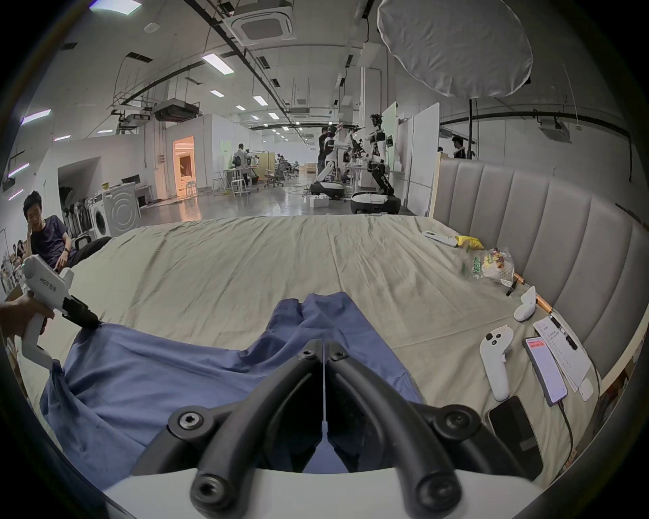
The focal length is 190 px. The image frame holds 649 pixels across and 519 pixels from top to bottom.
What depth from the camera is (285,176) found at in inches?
241.96

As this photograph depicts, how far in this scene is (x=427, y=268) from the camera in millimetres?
476

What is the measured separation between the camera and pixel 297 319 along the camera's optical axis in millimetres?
315

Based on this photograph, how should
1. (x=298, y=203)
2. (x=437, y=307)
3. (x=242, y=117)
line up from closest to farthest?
(x=437, y=307)
(x=298, y=203)
(x=242, y=117)

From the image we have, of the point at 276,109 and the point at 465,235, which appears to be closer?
the point at 465,235

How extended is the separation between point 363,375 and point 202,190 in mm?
7734

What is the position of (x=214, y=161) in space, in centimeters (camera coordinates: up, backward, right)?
(347.8, -547.3, -391.4)

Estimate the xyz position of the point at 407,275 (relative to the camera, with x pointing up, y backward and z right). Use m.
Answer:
(-0.038, -0.447, 0.206)

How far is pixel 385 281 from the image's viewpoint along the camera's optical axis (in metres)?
0.424

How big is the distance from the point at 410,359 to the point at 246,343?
25.0 cm

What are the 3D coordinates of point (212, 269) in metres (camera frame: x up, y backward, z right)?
(-0.026, -0.450, -0.297)

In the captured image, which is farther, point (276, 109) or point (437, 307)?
point (276, 109)

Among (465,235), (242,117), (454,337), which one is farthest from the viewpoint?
(242,117)

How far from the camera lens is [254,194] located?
15.850ft

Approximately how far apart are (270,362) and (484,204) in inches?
33.61

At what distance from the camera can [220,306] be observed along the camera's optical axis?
33.2 cm

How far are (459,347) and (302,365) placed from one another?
1.008 feet

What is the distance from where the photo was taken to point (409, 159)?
2.905 meters

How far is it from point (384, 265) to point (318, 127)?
7.333 meters

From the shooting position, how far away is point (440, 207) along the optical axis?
34.30 inches

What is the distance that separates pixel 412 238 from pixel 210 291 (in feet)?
2.199

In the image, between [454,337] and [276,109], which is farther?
[276,109]

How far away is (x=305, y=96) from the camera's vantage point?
18.614 ft
